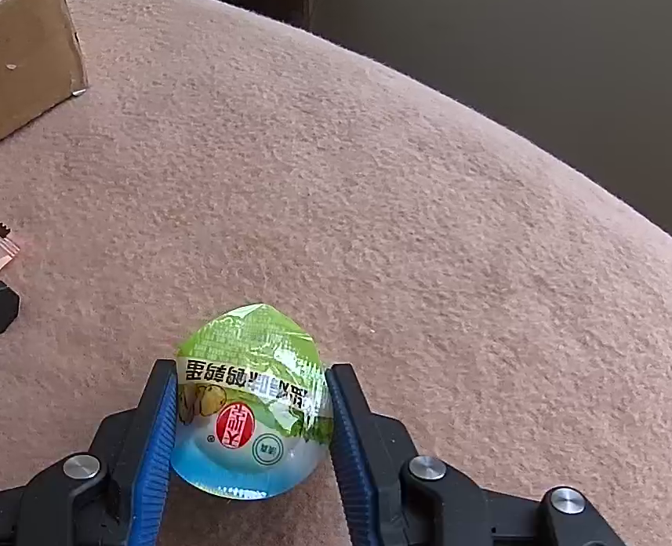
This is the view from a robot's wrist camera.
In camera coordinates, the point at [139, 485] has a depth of 2.8 inches.
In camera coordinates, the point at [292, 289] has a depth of 5.8 inches.
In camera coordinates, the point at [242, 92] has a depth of 7.7 inches.
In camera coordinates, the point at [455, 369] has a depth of 5.4 inches.
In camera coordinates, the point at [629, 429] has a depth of 5.1 inches.
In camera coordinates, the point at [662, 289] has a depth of 6.2 inches.
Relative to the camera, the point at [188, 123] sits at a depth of 7.2 inches.
